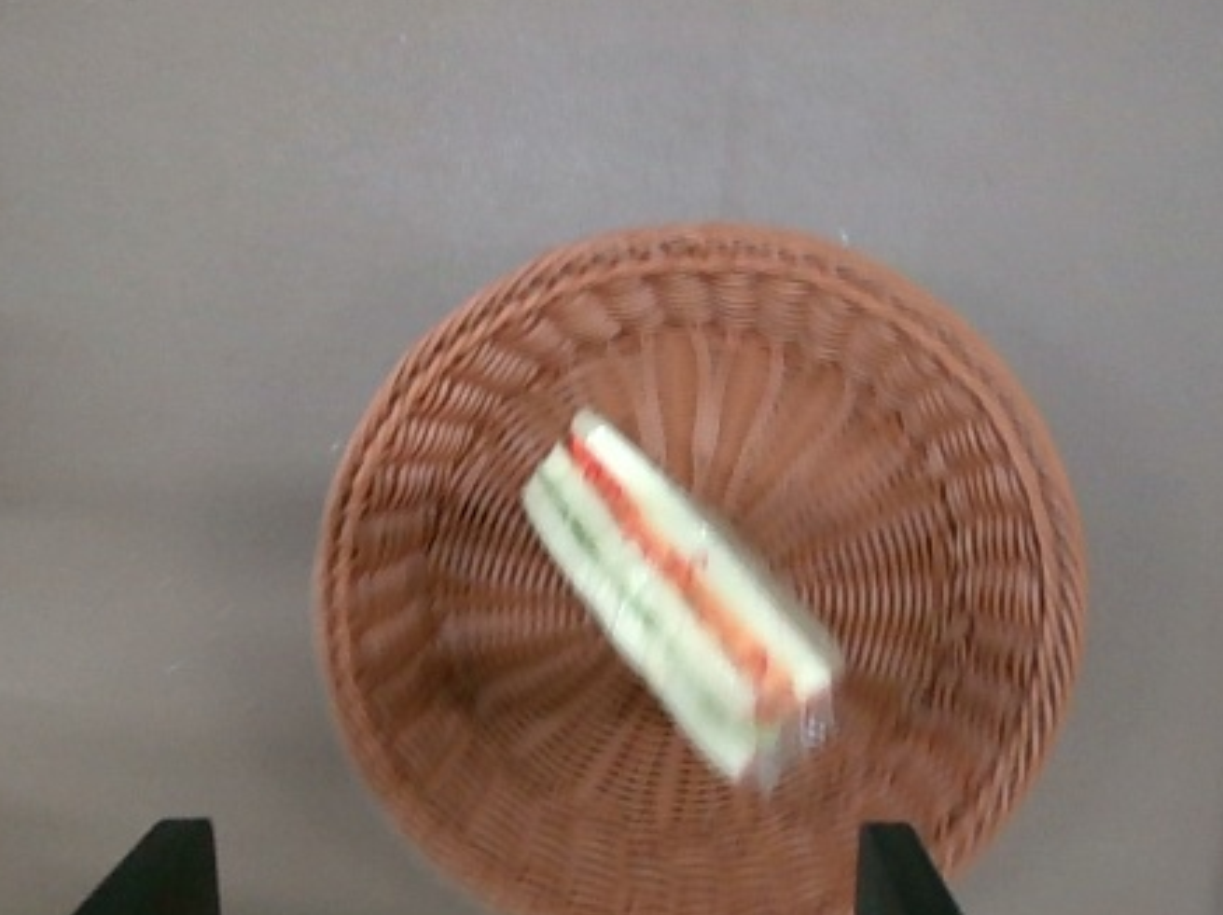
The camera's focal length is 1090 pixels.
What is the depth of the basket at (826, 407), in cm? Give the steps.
Real size ≈ 28.9 cm
Edge pixels: (374, 788), (1024, 397)
Size in pixels = √((1024 − 374)² + (788 − 397)²) = 759 px
Distance = focal length × real size ÷ size in pixels = 1090 × 28.9 ÷ 759 = 41.5 cm
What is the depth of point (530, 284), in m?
0.39
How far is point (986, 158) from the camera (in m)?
0.44
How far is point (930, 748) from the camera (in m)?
0.45
